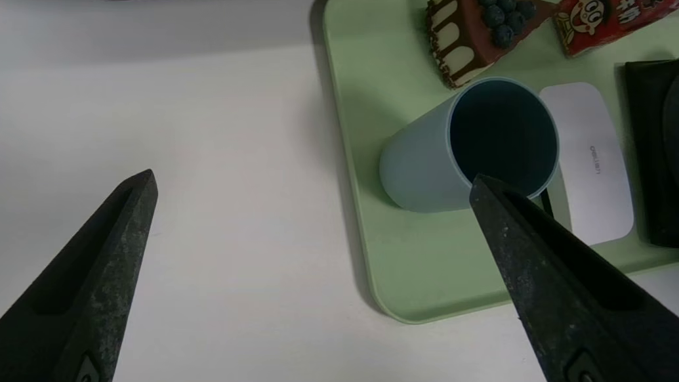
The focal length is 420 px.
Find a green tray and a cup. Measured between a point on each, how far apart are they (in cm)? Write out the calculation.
Green tray: at (433, 272), depth ≈ 32.6 cm
Cup: at (485, 134), depth ≈ 28.3 cm
Offset in the image plane ≈ 10.2 cm
Depth offset = 32.6 − 28.3 = 4.3 cm
Total distance = √(offset in the image plane² + depth offset²) = √(10.2² + 4.3²) = 11.1 cm
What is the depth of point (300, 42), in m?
0.333
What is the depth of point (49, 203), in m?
0.286
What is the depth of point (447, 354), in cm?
32.2
